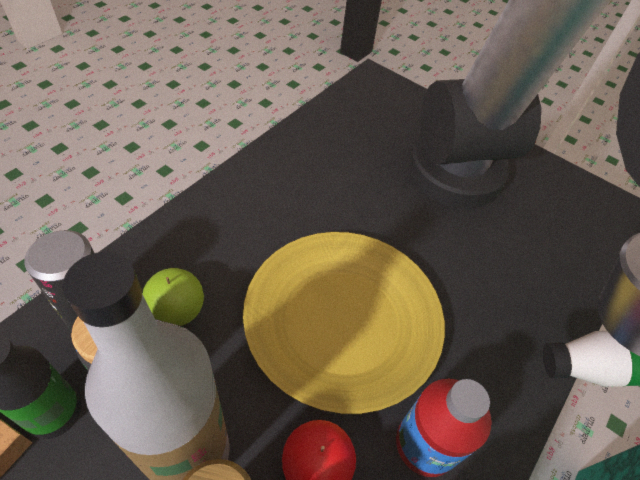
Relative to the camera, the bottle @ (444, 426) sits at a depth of 39 cm.
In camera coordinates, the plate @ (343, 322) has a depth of 55 cm.
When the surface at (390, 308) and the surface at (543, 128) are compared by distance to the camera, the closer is the surface at (390, 308).
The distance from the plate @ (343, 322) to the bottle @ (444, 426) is 18 cm.
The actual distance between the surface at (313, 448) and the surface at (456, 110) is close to 40 cm.
